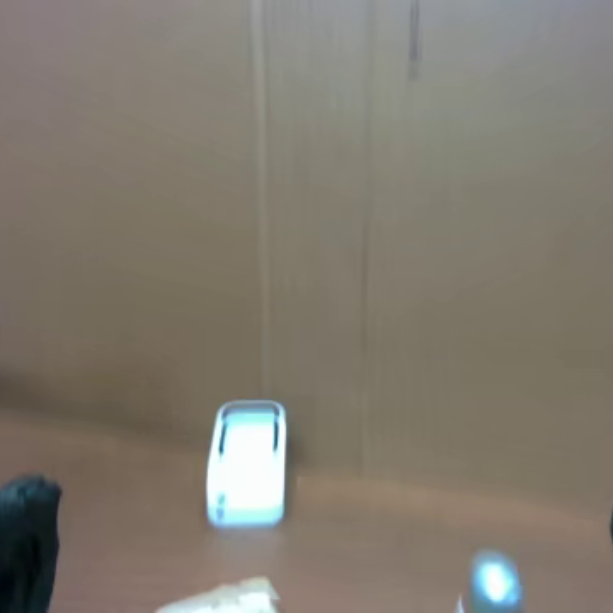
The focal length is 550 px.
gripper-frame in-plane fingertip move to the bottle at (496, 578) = 9 cm to the right; 22 cm down
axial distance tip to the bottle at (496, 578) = 17 cm
